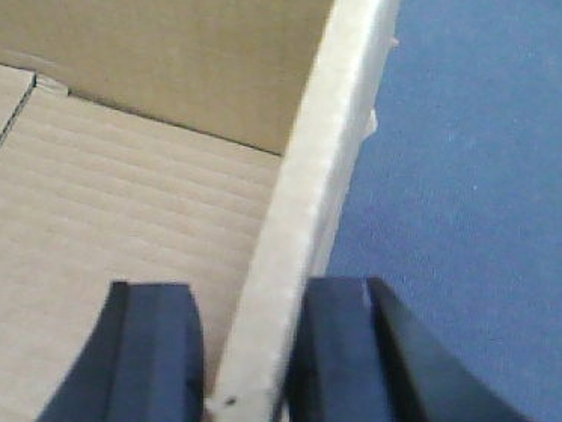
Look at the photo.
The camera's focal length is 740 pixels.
how far apart the surface at (262, 401) and the surface at (538, 151)
(in cm) No need to be exact.
=> 56 centimeters
How far back from the lens is the surface at (262, 401)? (in cm) No need to be exact.
=> 9 centimeters
Farther one, the surface at (538, 151) or the surface at (65, 305)?
=> The surface at (538, 151)
I'm wondering how far the surface at (318, 223) is from the surface at (525, 125). (in cm) No need to be exact.
=> 56 centimeters
What distance separates the surface at (139, 392) from the camera? (in cm) No need to be exact.
=> 8 centimeters
